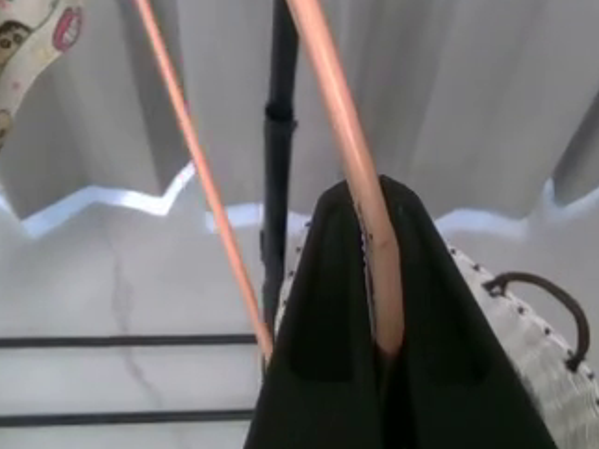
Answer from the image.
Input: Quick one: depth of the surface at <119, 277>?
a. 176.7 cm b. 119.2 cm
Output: b
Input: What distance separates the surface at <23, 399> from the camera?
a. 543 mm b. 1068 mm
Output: b
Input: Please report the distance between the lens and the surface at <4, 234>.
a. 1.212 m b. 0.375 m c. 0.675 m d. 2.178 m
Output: a
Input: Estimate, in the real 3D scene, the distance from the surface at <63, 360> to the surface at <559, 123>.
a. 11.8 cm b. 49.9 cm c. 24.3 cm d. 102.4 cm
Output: d
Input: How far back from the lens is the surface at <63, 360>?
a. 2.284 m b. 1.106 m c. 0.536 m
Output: b
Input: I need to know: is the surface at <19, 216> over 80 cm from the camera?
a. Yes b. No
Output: a
